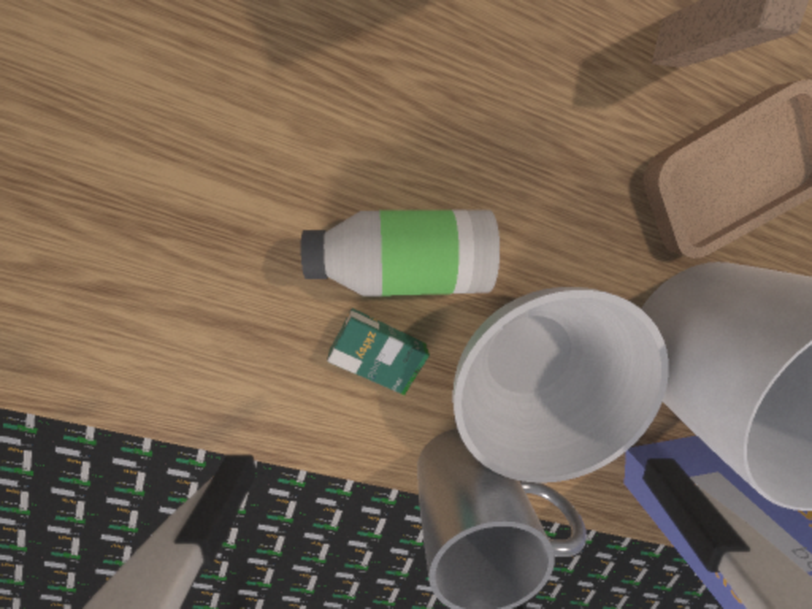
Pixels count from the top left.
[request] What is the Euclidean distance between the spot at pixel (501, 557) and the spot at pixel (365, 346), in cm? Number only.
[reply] 19
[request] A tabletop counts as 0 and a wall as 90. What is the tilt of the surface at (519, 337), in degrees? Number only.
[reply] 0
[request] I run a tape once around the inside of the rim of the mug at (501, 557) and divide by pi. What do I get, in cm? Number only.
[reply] 7
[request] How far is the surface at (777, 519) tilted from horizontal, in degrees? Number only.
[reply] 90
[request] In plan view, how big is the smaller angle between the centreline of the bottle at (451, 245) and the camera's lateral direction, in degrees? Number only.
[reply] 0
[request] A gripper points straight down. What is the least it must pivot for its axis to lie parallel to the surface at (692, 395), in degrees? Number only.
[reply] 4
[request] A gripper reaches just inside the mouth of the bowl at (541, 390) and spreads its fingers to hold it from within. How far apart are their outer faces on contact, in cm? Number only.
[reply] 13
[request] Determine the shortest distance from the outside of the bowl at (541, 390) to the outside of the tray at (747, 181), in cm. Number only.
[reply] 7
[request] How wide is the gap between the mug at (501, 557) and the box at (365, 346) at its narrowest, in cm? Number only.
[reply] 6
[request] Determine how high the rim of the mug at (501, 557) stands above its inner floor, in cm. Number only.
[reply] 9
